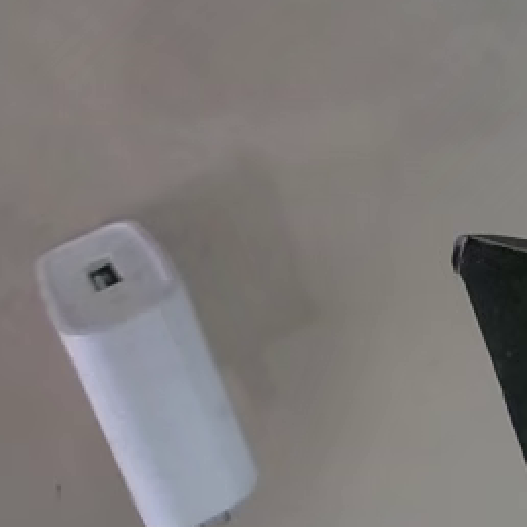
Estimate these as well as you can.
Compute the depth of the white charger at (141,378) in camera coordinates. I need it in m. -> 0.125 metres
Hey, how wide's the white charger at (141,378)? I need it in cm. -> 2.0 centimetres
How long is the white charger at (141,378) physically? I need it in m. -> 0.052 metres
